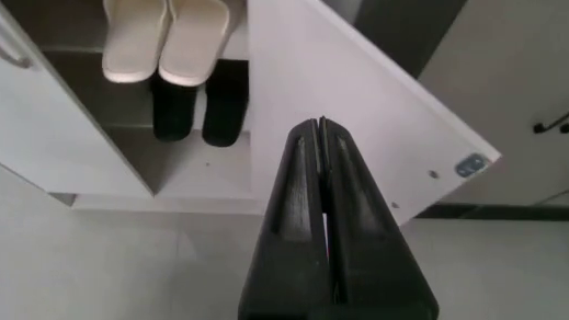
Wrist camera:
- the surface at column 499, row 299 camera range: 103.6 cm
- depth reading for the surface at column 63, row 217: 110.2 cm
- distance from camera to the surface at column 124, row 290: 101.7 cm
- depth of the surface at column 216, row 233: 106.8 cm
